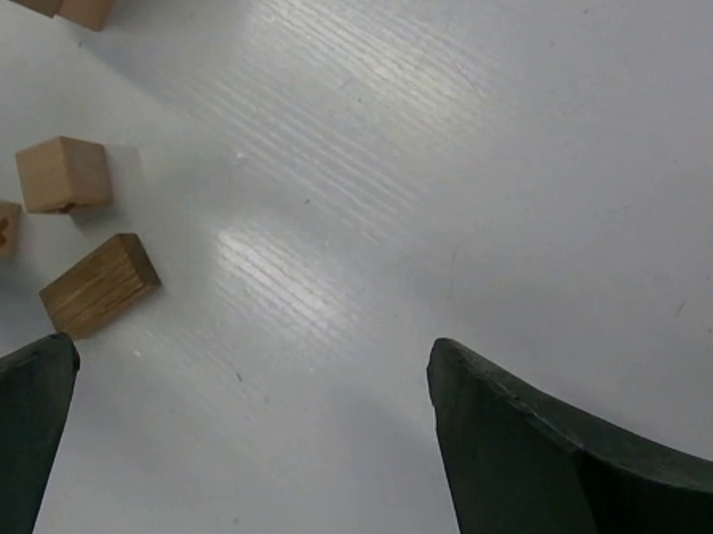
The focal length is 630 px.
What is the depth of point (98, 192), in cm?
30.3
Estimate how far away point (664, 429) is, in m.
0.219
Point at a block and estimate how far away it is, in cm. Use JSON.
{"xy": [115, 275], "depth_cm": 29.7}
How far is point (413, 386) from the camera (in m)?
0.256
